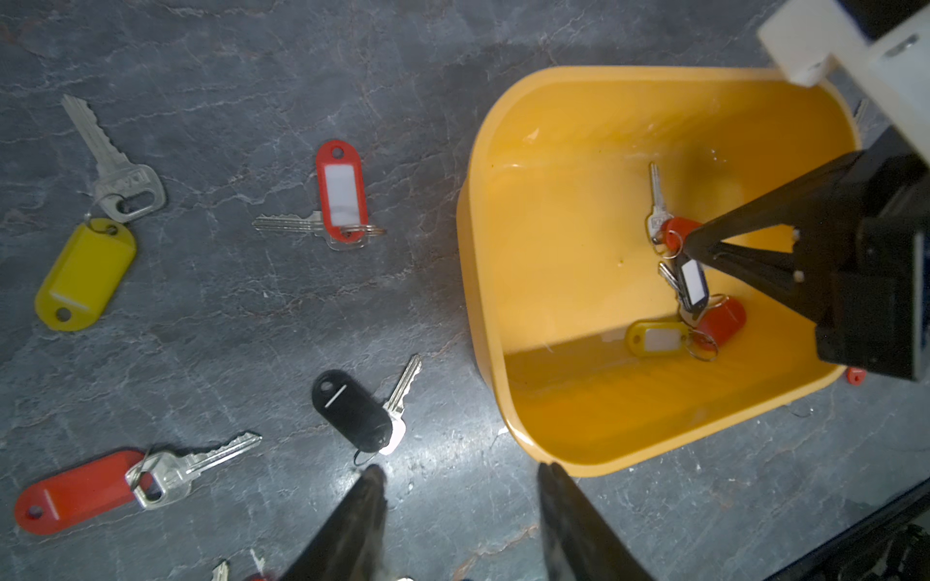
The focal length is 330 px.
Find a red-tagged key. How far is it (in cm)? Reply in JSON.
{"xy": [79, 497], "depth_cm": 14.2}
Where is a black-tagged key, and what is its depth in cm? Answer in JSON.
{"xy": [344, 402], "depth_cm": 17.1}
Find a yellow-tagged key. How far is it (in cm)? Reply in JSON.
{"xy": [654, 337], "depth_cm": 22.3}
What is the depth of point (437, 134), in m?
0.184
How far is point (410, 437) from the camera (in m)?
0.185
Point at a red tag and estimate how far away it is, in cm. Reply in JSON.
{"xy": [340, 180], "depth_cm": 16.9}
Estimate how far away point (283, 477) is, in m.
0.167
